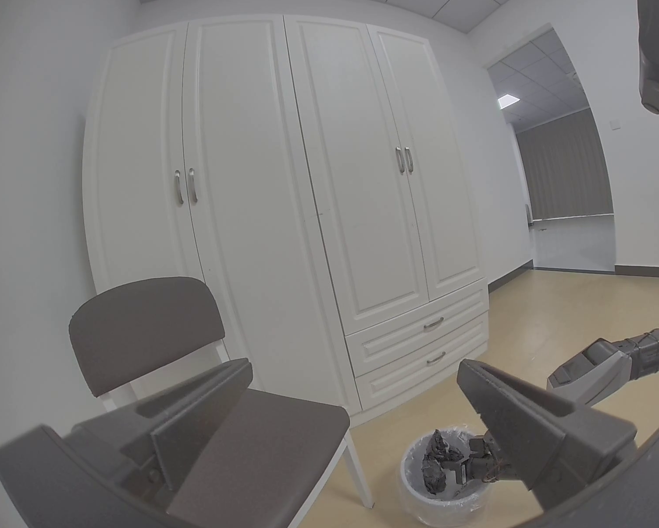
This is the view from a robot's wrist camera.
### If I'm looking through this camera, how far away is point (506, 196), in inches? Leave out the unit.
71.4

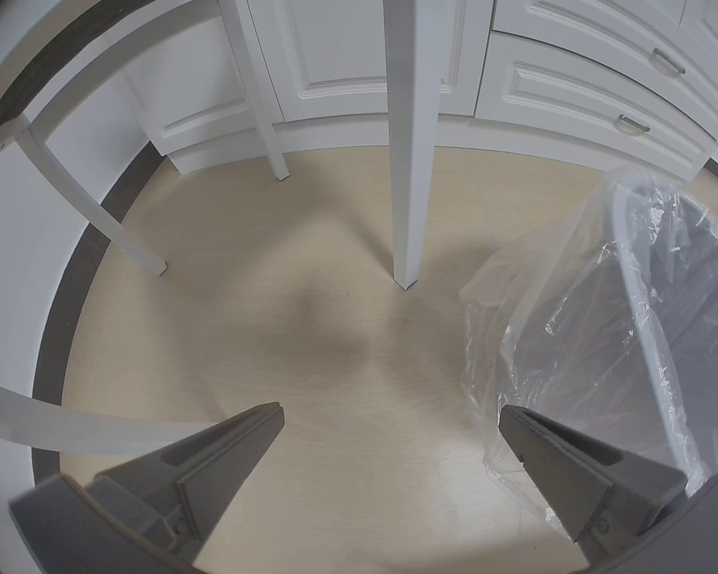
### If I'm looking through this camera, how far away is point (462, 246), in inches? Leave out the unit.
14.0

